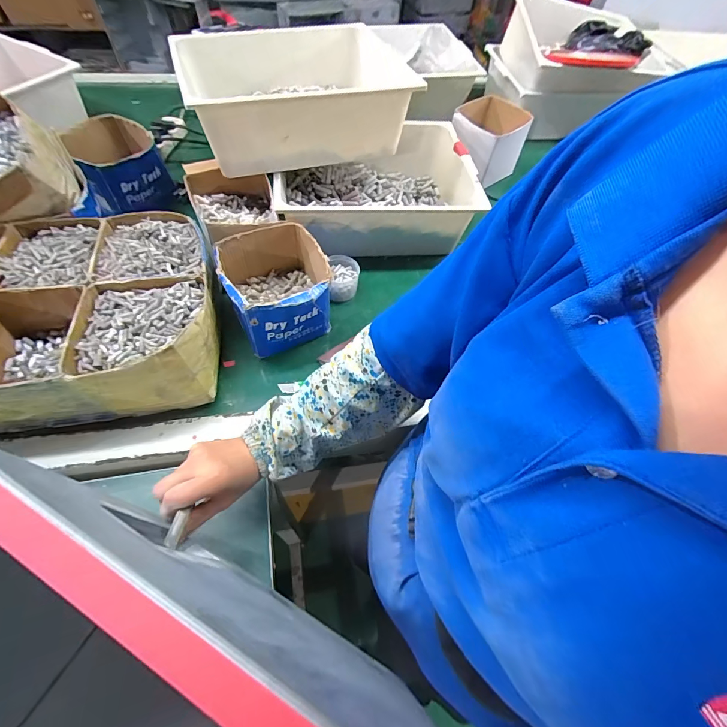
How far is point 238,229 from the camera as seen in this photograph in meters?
0.541

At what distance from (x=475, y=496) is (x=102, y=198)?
0.793 meters

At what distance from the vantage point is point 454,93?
0.920m

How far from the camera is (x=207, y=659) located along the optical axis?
132 mm

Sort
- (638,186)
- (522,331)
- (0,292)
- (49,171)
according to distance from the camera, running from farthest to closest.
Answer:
(49,171)
(0,292)
(522,331)
(638,186)

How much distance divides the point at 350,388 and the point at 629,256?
256mm

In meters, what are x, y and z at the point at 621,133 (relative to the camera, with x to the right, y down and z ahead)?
(0.128, -0.114, 0.181)

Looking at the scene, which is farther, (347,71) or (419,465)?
(347,71)

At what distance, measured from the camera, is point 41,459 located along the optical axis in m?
0.448

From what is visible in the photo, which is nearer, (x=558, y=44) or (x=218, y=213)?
(x=218, y=213)

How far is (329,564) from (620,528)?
114.8 cm

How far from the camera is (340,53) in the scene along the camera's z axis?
726 millimetres

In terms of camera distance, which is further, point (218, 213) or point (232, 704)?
point (218, 213)

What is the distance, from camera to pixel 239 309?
46.9cm

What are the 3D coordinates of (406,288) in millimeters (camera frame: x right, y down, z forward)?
(75, -132, 646)

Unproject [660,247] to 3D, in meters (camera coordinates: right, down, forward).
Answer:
(0.116, -0.045, 0.142)

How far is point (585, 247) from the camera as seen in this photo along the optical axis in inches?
6.14

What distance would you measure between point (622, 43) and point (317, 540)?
158.0 centimetres

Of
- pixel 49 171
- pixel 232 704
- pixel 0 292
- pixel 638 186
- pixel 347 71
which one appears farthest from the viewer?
pixel 347 71

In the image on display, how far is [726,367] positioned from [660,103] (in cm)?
13.1

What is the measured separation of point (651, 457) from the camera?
0.434 ft

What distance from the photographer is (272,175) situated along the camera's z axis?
61.9 cm

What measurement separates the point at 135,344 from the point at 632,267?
466 mm
